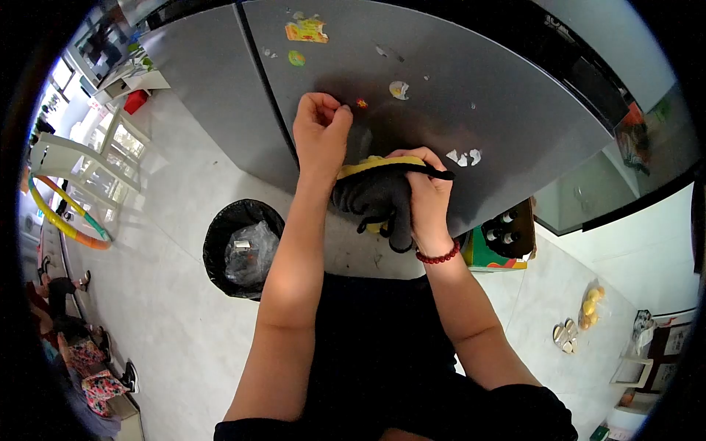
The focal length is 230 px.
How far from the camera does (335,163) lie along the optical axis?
0.824ft

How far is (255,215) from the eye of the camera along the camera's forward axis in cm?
57.3

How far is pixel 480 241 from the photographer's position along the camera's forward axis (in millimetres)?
581

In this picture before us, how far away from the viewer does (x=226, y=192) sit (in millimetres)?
900

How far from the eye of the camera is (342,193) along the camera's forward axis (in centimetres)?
32.5

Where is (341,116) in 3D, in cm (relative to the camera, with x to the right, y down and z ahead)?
(-2.5, -12.2, 24.4)

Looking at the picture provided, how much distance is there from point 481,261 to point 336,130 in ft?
1.776

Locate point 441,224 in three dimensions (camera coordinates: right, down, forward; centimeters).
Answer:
(9.8, 0.4, 27.3)

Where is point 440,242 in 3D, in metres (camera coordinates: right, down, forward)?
(0.098, 0.027, 0.278)

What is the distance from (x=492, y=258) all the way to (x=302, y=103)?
2.015 ft

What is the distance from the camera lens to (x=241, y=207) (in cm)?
56.2

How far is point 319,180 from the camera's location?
0.809 feet

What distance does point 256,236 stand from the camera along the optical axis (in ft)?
1.918

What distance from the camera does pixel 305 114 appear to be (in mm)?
238
